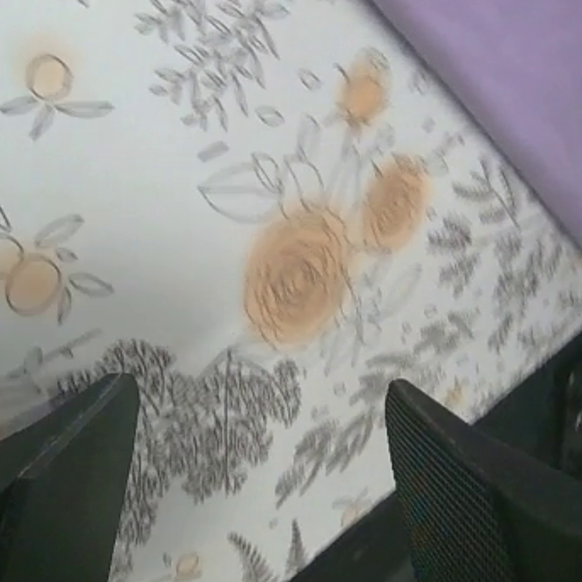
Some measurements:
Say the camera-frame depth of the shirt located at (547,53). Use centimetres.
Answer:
roughly 23.6 cm
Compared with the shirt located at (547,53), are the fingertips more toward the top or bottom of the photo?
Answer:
bottom
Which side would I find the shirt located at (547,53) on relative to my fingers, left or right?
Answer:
right
